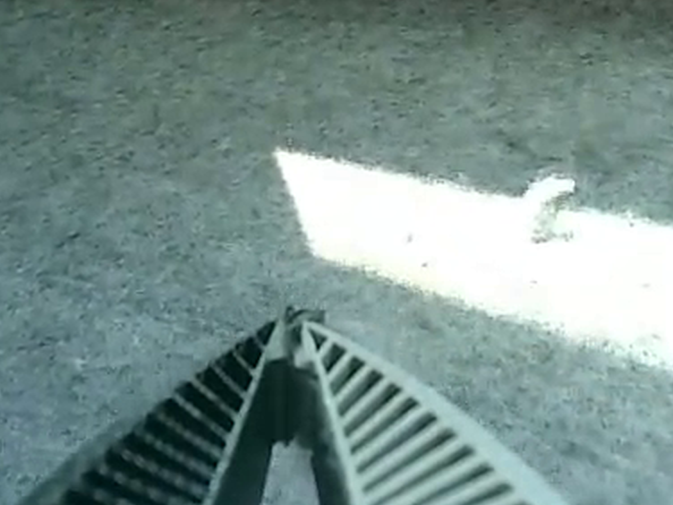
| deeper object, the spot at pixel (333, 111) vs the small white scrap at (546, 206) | The spot at pixel (333, 111). |
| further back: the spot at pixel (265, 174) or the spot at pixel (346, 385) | The spot at pixel (265, 174). |
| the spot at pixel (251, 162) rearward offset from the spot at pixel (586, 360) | 69 millimeters. |
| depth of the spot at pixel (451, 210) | 275 millimeters. |
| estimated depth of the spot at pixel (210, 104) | 326 millimeters. |
